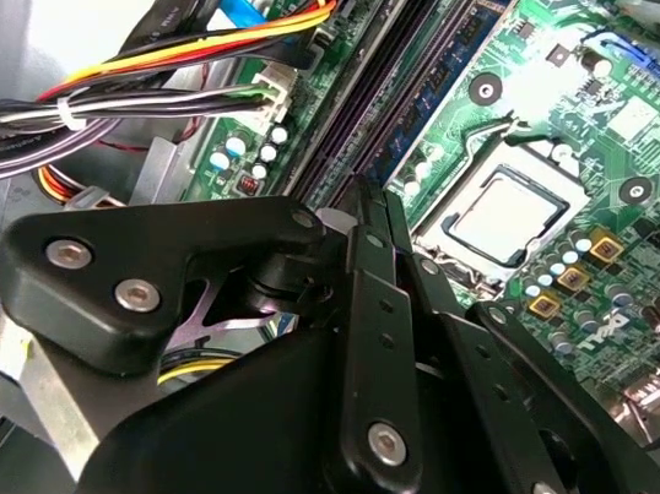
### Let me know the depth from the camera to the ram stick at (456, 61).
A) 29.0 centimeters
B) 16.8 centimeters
B

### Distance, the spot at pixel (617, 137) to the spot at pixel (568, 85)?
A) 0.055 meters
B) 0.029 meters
B

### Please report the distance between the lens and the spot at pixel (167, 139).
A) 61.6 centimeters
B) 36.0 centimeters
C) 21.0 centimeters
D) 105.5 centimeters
C

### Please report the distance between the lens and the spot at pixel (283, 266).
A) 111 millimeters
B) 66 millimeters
A

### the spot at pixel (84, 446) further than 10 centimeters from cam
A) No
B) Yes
A

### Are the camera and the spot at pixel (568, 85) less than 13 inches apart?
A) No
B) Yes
B

